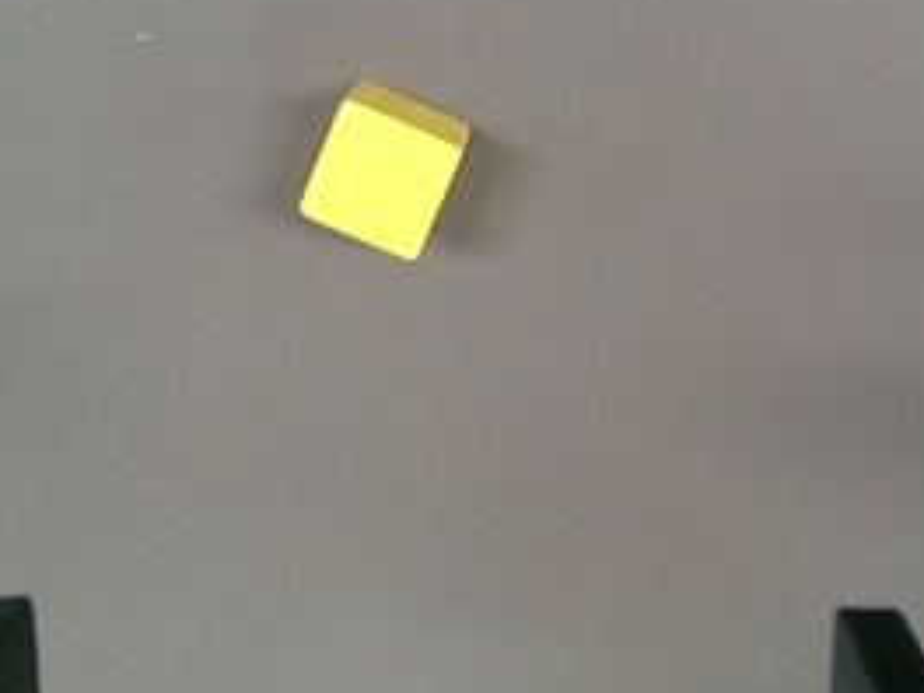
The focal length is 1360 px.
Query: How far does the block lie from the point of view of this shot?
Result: 51.6 cm.
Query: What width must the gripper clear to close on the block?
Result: 5.2 cm.
